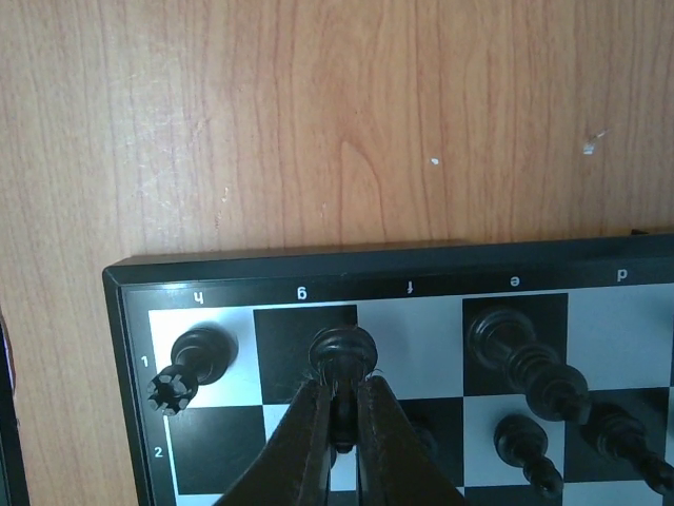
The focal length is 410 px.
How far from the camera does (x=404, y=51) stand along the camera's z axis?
0.422 feet

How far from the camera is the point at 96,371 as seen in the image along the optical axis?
0.148 m

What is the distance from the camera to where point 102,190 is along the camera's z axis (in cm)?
13.8

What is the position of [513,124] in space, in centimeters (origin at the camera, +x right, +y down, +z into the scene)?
(5.6, -4.1, 13.1)

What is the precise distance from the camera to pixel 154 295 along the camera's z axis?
4.96 inches

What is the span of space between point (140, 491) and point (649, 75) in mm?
213

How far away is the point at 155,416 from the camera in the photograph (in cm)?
13.3

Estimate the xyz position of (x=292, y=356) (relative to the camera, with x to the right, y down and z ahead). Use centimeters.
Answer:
(-1.4, 3.2, 12.8)

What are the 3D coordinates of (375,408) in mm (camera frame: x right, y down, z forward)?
(7, 28, 74)

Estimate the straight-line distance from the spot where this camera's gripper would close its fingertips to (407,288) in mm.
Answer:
41

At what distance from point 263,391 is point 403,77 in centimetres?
10.8

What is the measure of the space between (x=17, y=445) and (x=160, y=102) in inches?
5.43

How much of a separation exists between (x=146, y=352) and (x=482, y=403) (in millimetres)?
106

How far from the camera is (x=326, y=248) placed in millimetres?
139

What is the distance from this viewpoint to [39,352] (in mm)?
147

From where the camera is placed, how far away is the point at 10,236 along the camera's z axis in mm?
141

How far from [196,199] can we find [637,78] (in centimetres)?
14.6

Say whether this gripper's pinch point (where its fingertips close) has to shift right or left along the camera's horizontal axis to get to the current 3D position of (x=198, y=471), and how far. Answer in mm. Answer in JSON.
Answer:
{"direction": "left", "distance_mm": 47}

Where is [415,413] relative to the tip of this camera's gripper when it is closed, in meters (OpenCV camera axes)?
(0.023, 0.017, 0.034)

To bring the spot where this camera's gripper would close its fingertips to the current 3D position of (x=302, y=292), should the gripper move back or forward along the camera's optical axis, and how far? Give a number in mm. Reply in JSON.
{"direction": "forward", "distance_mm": 29}

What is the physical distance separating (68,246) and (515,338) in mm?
146

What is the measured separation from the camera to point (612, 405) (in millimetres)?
127
